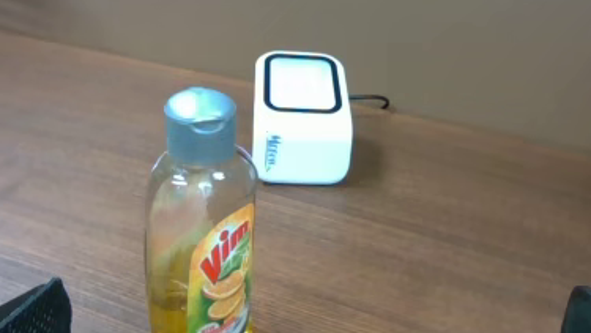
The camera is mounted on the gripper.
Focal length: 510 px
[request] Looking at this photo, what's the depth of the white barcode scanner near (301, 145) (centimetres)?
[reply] 45.5
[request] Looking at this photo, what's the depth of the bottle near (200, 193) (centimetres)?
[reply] 22.9
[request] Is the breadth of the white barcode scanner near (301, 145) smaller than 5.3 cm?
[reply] no
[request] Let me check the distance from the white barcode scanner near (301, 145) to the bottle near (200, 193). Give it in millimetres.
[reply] 230
